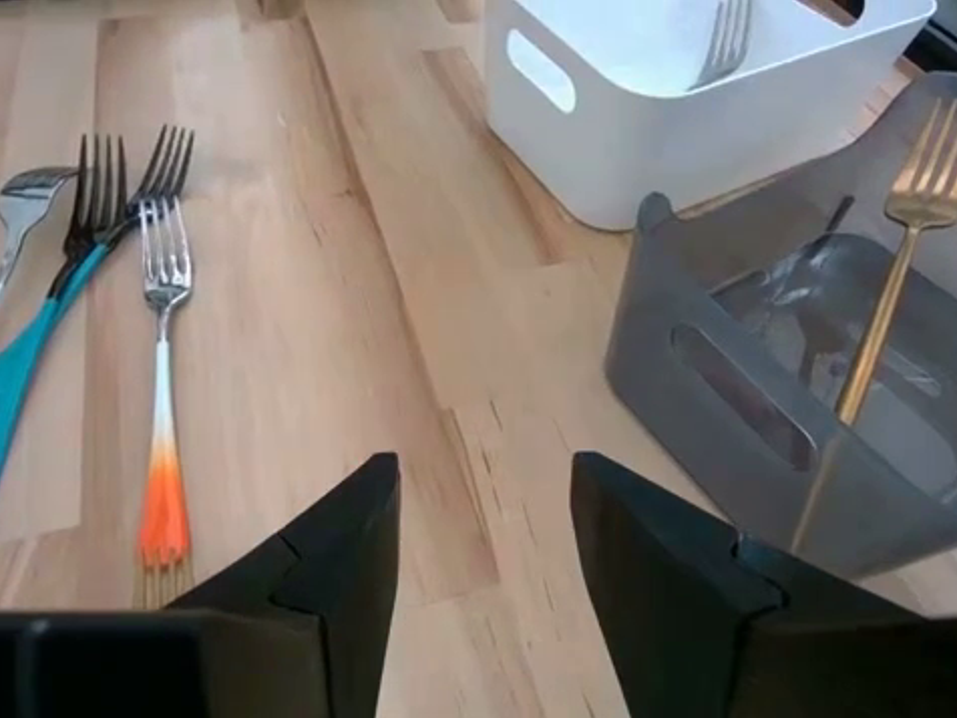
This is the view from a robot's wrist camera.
<question>Suppose someone at the camera is told the orange-handled fork near (161, 381) is leftward of the gold fork near (925, 204). Were they told the truth?</question>
<answer>yes</answer>
<question>As a shutter curtain closes across the frame starting from the left, which is hidden last, the orange-handled fork near (161, 381) or the gold fork near (925, 204)?</question>
<answer>the gold fork</answer>
